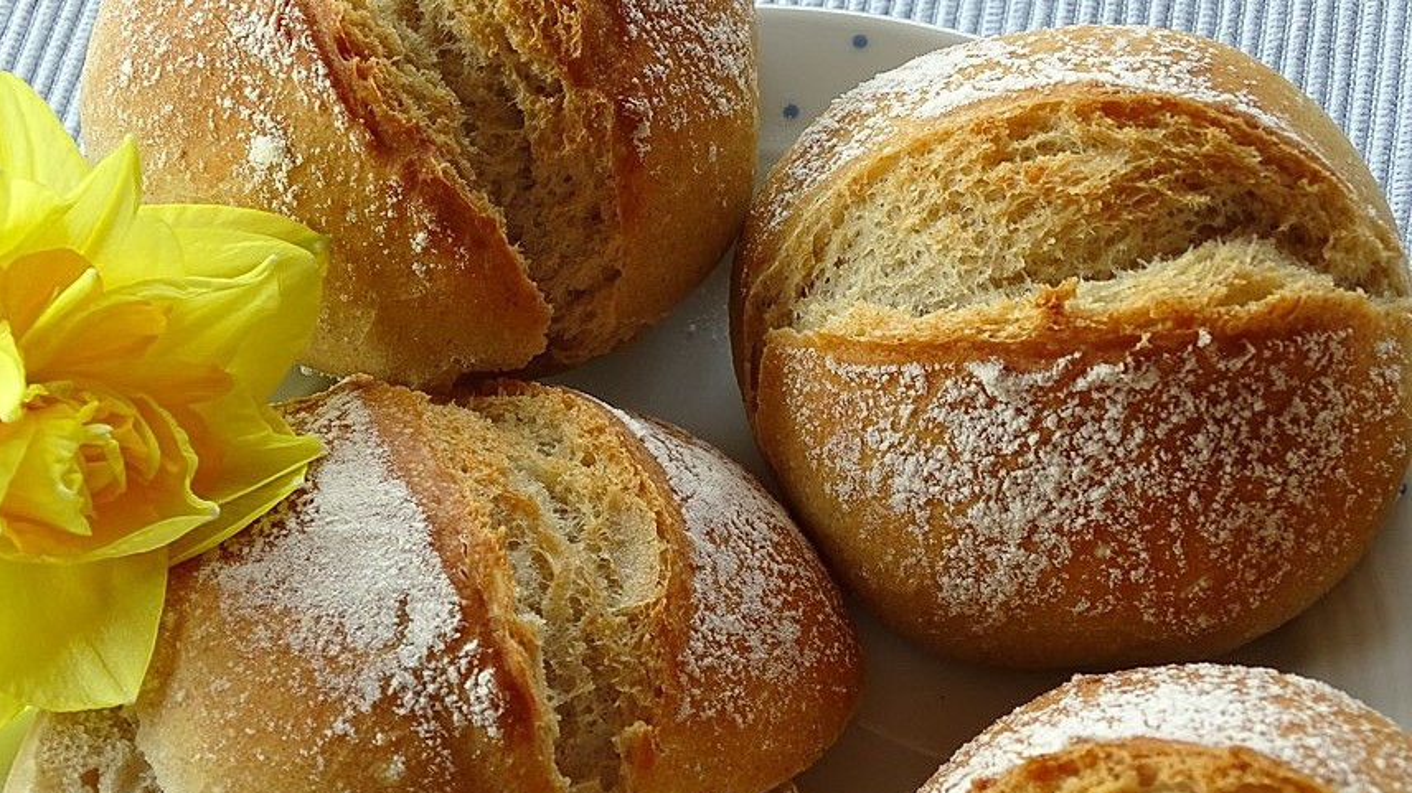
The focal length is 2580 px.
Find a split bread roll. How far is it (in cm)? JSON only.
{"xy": [492, 637], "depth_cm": 31.6}
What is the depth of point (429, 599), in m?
0.317
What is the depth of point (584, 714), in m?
0.325
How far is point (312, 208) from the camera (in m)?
0.338
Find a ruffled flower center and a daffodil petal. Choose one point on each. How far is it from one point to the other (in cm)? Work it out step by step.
Ruffled flower center: pixel (40, 421), depth ≈ 30.7 cm
Daffodil petal: pixel (218, 333), depth ≈ 32.6 cm
Gap in the image plane ≈ 2.1 cm
Depth gap = 32.6 − 30.7 = 1.9 cm
Distance = √(gap in the image plane² + depth gap²) = √(2.1² + 1.9²) = 2.8 cm
